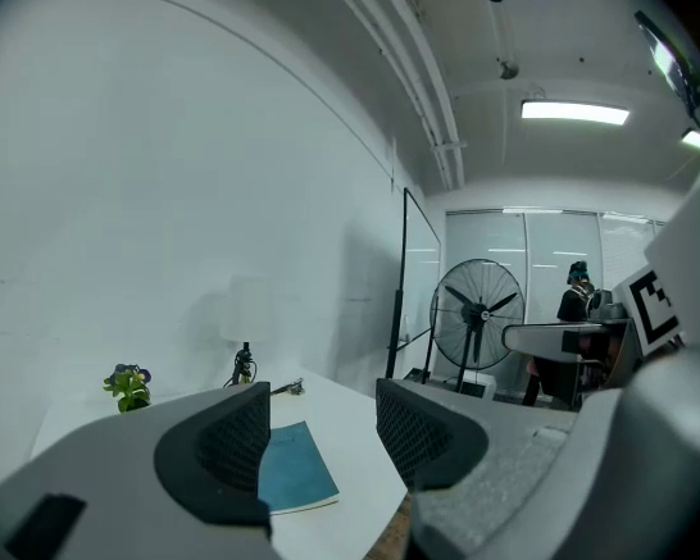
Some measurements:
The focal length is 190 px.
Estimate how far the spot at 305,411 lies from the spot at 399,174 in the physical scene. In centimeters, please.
217.9 centimeters
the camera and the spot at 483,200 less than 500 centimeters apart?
yes
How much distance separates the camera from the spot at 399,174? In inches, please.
75.4 inches
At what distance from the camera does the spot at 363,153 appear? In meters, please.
1.293 meters
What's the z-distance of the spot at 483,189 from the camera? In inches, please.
95.9 inches
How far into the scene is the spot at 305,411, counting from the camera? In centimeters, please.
50.3 centimeters
